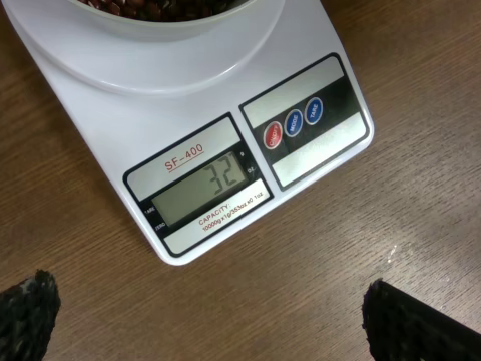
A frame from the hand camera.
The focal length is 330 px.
To be level with the scale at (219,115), the gripper must still advance 104 mm.
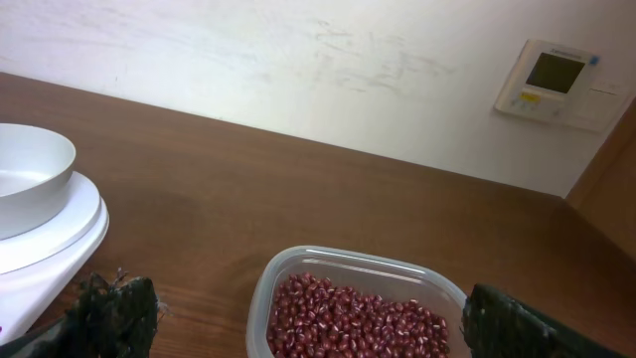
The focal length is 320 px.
To be level with the bowl at (36,150), the gripper must still advance 202 mm.
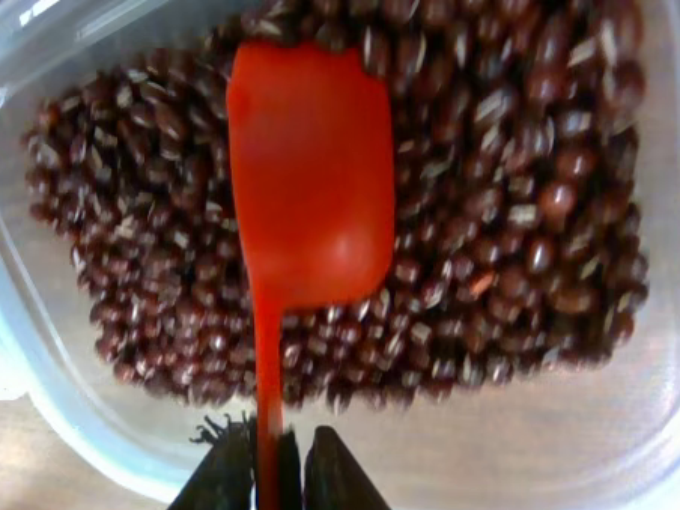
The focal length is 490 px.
To be level with the orange scoop, the gripper must still advance 15 mm.
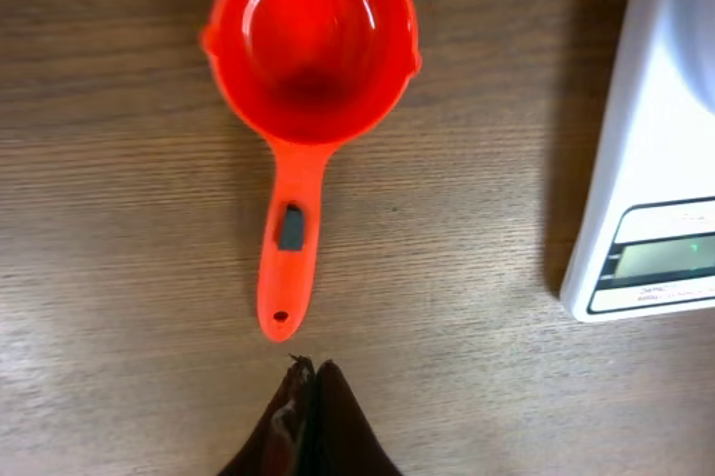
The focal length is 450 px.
To be level with the orange-red plastic scoop, the gripper must still advance 86 mm.
